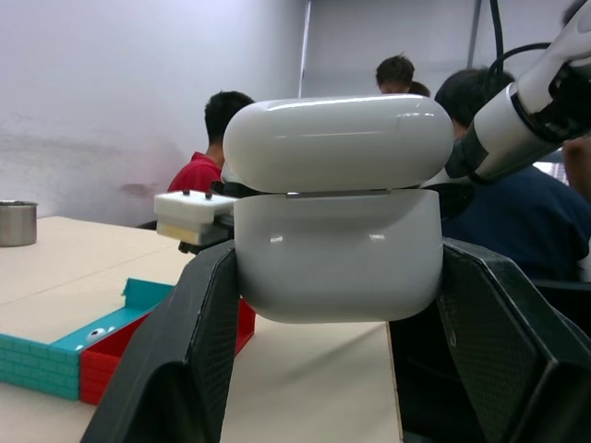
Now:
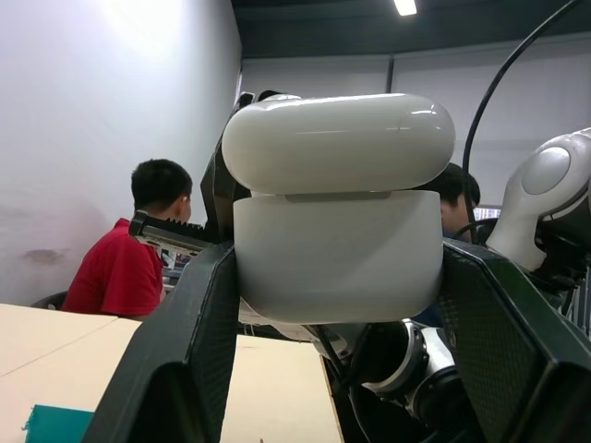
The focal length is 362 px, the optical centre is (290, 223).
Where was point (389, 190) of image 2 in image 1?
on the gripper
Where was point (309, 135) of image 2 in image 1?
moved
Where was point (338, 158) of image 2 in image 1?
moved
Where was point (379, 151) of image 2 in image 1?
moved
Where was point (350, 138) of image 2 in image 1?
moved
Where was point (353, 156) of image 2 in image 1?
moved
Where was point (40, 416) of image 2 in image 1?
[131, 283]
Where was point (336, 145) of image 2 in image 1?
moved
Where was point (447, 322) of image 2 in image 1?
on the gripper
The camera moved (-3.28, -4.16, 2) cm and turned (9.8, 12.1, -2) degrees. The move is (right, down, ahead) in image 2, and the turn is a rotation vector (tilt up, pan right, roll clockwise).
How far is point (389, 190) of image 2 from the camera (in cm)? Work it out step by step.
In image 1: it moves with the camera, so can't triangulate
Depth by eye ≈ 8.5 cm
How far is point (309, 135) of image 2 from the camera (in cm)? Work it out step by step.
In image 1: it moved, so can't triangulate
Depth by eye ≈ 7.8 cm
